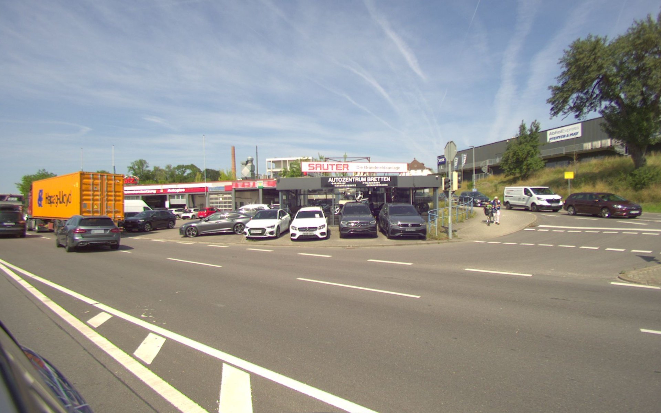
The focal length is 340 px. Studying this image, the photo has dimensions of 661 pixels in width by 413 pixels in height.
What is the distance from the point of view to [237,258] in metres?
12.0

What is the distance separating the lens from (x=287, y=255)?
505 inches

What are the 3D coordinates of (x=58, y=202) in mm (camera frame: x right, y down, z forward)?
(-18068, -201, 23267)

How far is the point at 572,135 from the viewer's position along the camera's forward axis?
178 ft

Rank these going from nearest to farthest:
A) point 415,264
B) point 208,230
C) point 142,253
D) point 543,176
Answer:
point 415,264
point 142,253
point 208,230
point 543,176

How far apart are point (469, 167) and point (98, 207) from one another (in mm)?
75456

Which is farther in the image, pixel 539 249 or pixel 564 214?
pixel 564 214

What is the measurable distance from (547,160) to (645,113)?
31.4 meters

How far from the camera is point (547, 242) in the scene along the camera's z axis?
13650mm

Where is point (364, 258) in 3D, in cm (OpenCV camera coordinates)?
(131, 175, 1158)

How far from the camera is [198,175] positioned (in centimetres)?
7842

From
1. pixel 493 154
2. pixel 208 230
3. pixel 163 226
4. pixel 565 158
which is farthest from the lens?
pixel 493 154

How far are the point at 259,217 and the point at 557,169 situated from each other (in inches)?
1746

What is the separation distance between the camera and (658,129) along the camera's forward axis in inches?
1137

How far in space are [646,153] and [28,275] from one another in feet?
136

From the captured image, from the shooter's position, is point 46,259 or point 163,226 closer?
point 46,259

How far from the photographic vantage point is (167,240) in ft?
68.1

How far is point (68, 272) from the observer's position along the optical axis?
891 cm

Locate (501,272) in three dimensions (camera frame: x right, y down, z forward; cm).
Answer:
(453, 167, 881)

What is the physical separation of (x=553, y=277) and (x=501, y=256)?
10.6 ft

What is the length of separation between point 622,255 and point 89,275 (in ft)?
48.5

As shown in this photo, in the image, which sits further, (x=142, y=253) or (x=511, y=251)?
(x=142, y=253)

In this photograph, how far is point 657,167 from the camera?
28.5m
